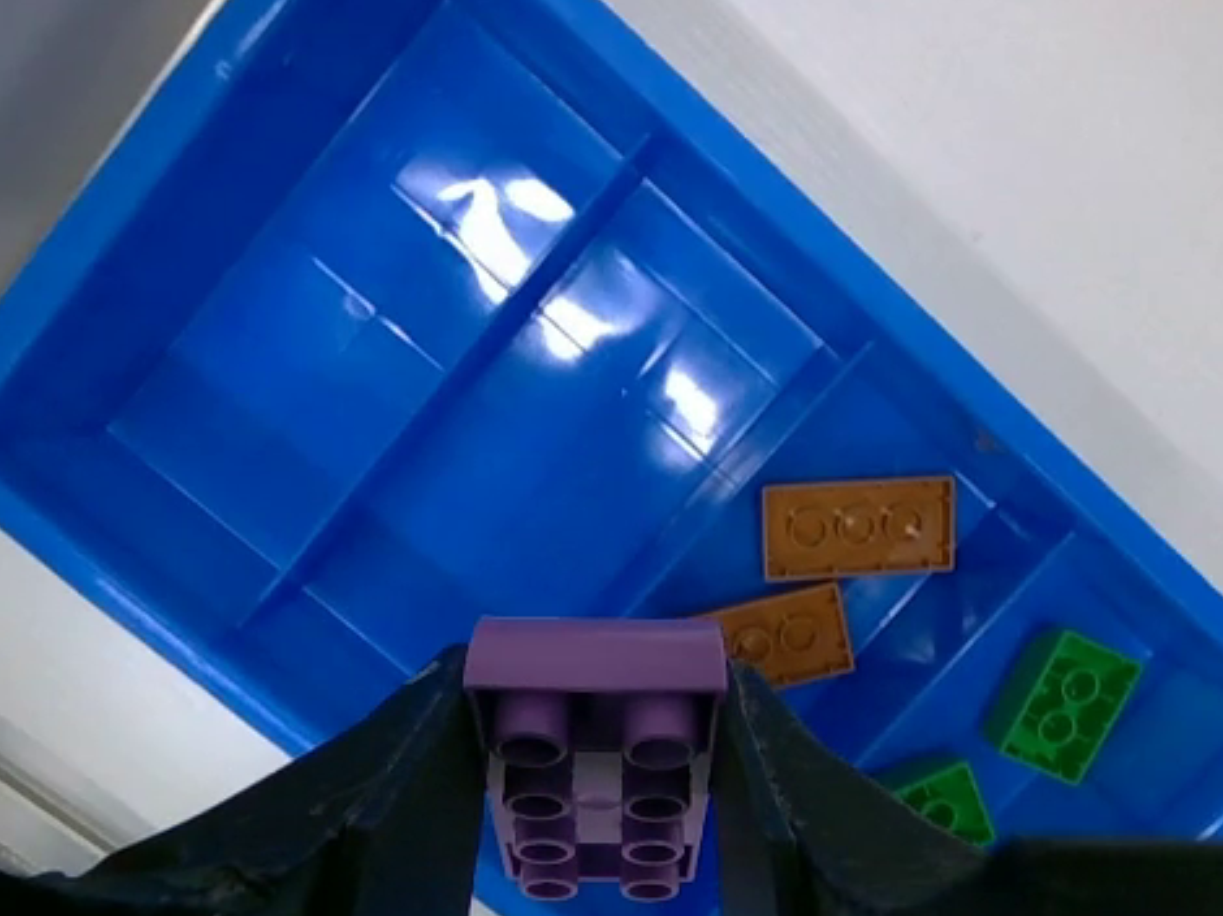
Operator: Length of the orange plate @ 844,526? No need to be exact. Reply in plain English.
Robot: The real-world length of the orange plate @ 844,526 comes to approximately 6 centimeters.
Operator: The orange plate @ 844,526 less wide than 7 centimeters? Reply YES or NO.
Robot: YES.
Operator: whats closer to the camera the small purple plastic brick @ 597,709 or the orange plate @ 844,526
Reply in plain English.
Robot: Comparing the small purple plastic brick @ 597,709 with the orange plate @ 844,526, the nearer to the camera is the small purple plastic brick.
